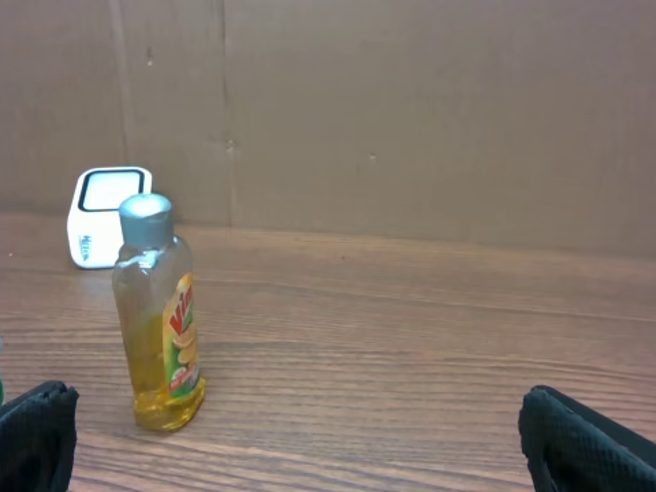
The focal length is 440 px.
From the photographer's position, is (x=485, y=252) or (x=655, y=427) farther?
(x=485, y=252)

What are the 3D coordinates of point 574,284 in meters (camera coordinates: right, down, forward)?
(0.294, 0.046, 0.539)

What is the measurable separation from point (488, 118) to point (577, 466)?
0.540 metres

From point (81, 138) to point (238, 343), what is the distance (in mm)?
412

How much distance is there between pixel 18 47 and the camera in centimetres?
55.8

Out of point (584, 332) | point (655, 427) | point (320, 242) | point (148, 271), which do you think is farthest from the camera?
point (320, 242)

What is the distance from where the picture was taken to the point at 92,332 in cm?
40.2

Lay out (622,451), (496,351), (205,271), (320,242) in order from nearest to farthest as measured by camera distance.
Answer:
1. (622,451)
2. (496,351)
3. (205,271)
4. (320,242)

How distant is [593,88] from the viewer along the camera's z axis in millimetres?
534

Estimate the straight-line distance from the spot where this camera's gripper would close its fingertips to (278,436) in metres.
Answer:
0.242

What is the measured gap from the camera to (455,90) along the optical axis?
1.791ft

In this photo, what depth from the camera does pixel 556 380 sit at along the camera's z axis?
0.385m

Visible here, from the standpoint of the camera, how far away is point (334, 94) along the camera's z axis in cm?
55.8

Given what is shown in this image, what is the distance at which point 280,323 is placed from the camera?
0.436 m

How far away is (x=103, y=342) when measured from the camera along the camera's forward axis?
1.284ft

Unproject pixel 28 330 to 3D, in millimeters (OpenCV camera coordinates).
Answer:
(-281, 79, 401)

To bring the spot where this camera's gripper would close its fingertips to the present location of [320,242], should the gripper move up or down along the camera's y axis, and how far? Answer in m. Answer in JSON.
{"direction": "up", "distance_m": 0.039}

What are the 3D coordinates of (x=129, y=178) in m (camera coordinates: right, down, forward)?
(-0.252, -0.086, 0.550)

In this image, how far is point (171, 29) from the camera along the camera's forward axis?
1.758ft

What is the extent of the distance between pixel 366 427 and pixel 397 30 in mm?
435

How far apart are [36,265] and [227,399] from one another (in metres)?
0.332

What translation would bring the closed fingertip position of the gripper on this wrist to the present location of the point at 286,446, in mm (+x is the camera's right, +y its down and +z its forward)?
(-25, 104, 210)

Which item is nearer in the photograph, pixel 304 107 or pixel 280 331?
pixel 280 331

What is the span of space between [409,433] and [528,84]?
433 mm

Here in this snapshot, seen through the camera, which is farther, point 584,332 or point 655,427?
point 584,332

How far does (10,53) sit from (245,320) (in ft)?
1.605

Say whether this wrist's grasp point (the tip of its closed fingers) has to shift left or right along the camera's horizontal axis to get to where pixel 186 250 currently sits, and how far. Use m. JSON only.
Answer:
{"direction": "left", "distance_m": 0.089}
